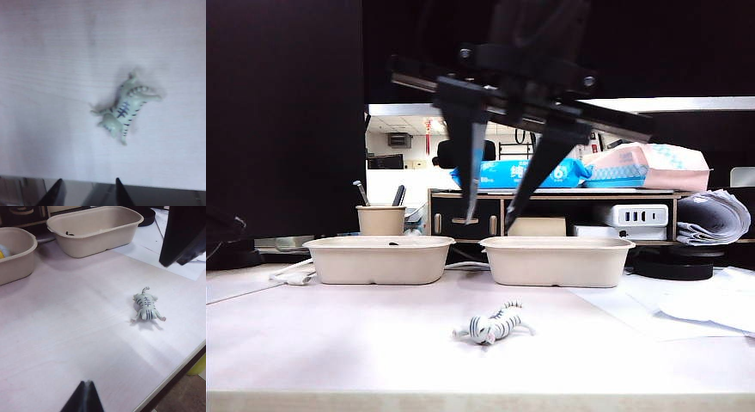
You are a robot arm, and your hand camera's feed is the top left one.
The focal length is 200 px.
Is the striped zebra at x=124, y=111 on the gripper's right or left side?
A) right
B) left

A

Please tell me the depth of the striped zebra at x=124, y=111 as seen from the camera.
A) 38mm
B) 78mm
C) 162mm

C

